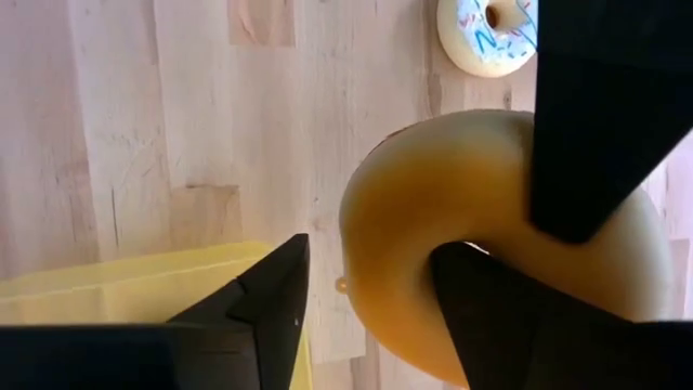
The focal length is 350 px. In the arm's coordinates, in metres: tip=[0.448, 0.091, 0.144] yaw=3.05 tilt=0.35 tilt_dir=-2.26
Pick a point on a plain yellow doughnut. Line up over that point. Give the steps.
Plain yellow doughnut: pixel (412, 218)
Going straight down, the gripper lands at: (378, 252)
Gap right in the image ≈ 0.000 m
Gap up in the image ≈ 0.015 m
Image right, in the arm's axes = (cos(yaw), sin(yaw)) = (cos(3.05), sin(3.05)) = (-0.996, 0.091)
Image up, in the arm's axes = (-sin(yaw), cos(yaw)) = (-0.091, -0.996)
Move = gap right * image right + gap up * image up = 0.000 * (-0.996, 0.091) + 0.015 * (-0.091, -0.996) = (-0.001, -0.015) m
Target = tip + move = (0.448, 0.091) + (-0.001, -0.015) = (0.447, 0.076) m
Distance to move = sqrt((-0.001)^2 + (-0.015)^2) = 0.015 m
Lined up before the move (within 0.02 m)? 0.015 < 0.02, so yes
